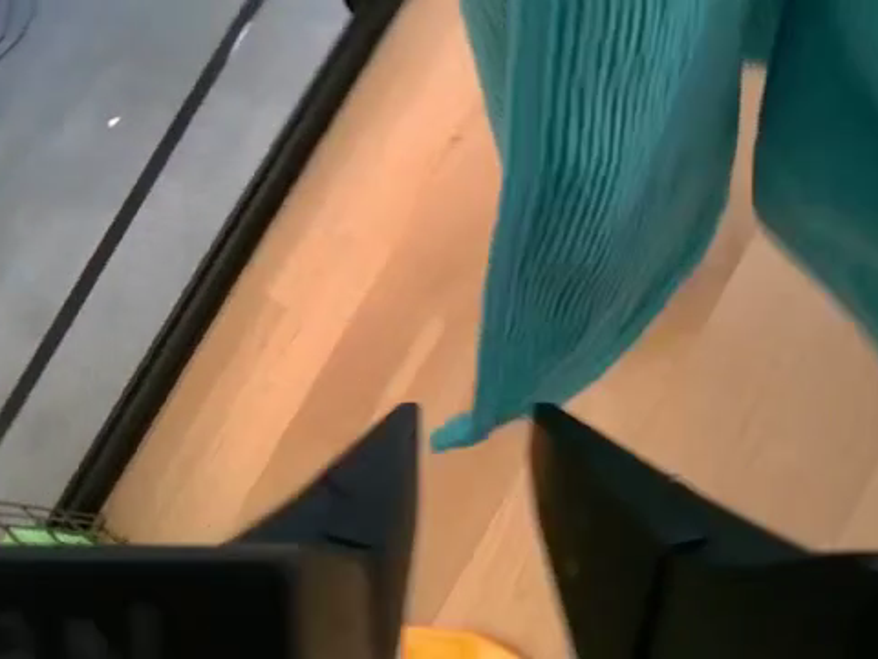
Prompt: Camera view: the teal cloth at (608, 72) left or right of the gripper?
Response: Right

